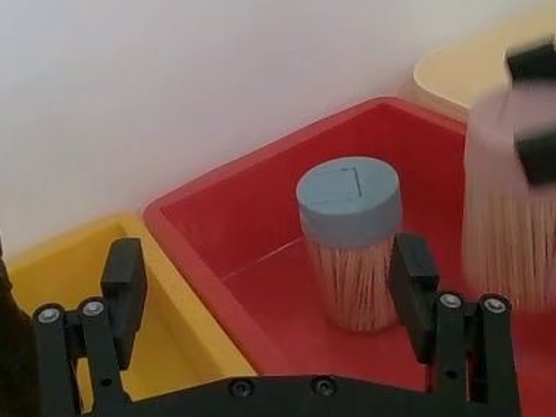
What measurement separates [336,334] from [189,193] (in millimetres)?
119

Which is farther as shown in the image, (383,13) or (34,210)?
(383,13)

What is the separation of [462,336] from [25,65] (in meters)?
0.24

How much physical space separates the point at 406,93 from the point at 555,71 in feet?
0.73

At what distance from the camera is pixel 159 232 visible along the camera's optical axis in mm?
316

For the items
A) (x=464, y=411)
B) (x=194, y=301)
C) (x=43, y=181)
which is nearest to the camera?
(x=464, y=411)

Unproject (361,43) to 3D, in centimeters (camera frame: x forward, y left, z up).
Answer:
(39.2, -5.6, 11.2)

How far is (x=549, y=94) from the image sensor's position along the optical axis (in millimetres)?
208

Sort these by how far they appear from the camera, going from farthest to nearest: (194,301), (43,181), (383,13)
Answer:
(383,13) → (43,181) → (194,301)

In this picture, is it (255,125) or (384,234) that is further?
(255,125)

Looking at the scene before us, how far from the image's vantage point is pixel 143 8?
306mm

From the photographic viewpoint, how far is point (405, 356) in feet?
1.01

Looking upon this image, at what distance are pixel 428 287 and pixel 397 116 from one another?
25.4cm

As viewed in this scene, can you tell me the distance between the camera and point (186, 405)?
11.4 cm

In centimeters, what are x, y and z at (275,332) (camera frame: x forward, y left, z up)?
(33.2, 0.2, -7.1)

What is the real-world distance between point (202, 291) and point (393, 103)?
206 mm

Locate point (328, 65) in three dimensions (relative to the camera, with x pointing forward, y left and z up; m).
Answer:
(0.384, -0.033, 0.095)

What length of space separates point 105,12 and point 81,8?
1.2 centimetres

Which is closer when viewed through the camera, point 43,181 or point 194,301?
point 194,301

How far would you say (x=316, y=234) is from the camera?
291 millimetres

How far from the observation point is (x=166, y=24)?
31.5 cm

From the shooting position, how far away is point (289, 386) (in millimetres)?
117

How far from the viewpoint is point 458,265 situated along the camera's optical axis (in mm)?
353
